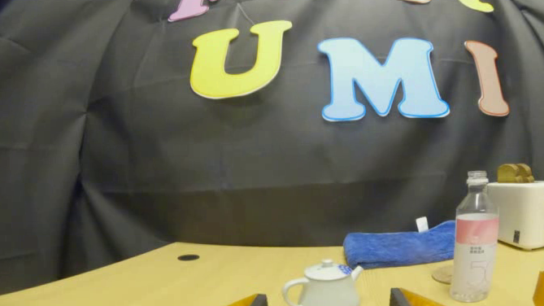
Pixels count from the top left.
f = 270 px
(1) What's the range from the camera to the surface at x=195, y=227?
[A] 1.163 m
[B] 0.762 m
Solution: B
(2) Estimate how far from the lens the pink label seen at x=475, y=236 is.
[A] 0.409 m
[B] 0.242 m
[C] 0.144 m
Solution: B
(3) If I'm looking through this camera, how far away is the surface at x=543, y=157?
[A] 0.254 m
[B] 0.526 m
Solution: B
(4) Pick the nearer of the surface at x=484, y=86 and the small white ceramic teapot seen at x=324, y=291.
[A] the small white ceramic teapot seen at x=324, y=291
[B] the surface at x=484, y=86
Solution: A
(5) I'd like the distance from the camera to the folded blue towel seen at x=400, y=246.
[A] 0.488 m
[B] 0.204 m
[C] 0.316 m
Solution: A
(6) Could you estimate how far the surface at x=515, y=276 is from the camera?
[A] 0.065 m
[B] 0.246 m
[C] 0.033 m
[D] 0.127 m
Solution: B
